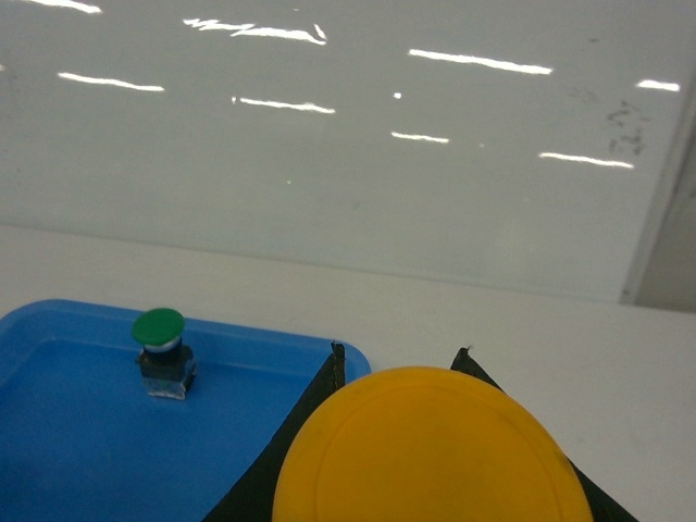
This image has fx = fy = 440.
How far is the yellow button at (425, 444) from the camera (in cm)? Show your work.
Actual size: about 4.1 cm
Edge pixels: (293, 444), (557, 444)
Size in pixels = 557 - 293 = 264 px
Distance from the camera = focal length * actual size / size in pixels = 440 * 4.1 / 264 = 6.8 cm
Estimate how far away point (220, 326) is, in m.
0.398
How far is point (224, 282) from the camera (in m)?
0.499
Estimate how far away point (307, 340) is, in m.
0.395
